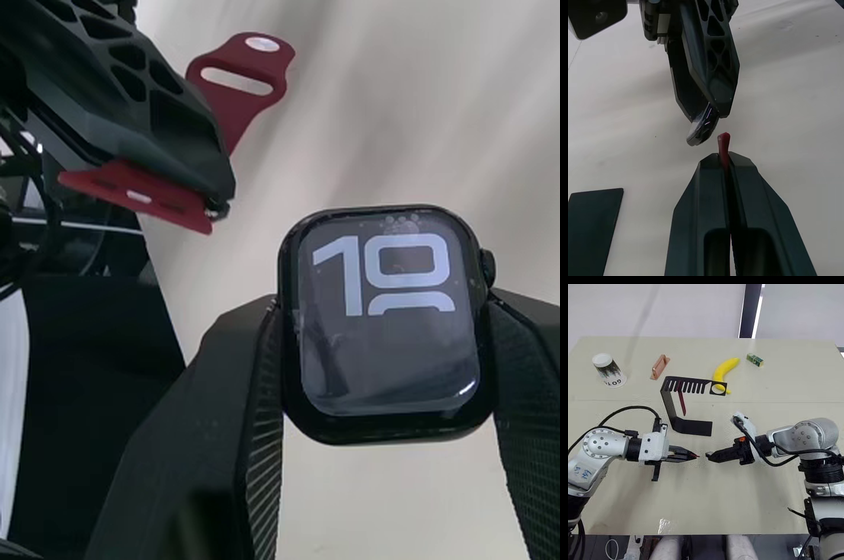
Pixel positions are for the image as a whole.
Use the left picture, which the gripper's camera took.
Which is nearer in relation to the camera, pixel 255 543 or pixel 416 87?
pixel 255 543

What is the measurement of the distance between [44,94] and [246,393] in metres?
0.088

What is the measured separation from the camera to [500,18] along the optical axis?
6.12 inches

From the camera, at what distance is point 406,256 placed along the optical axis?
0.098 metres

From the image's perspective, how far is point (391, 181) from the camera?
18.8 cm

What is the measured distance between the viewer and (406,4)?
18.9 cm

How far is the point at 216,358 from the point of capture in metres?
0.080

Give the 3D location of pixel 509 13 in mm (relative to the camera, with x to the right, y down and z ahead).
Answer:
(64, -74, 153)

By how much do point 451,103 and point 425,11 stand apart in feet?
0.120

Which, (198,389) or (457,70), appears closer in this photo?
(198,389)

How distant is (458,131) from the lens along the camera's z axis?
0.545 ft

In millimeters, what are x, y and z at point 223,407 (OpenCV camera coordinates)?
(-6, 15, 68)

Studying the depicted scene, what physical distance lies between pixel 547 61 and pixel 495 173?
32mm

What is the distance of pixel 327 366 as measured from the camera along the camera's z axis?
90 mm

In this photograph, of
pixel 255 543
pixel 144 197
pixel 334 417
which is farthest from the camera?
pixel 144 197

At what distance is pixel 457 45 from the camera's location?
0.552 ft
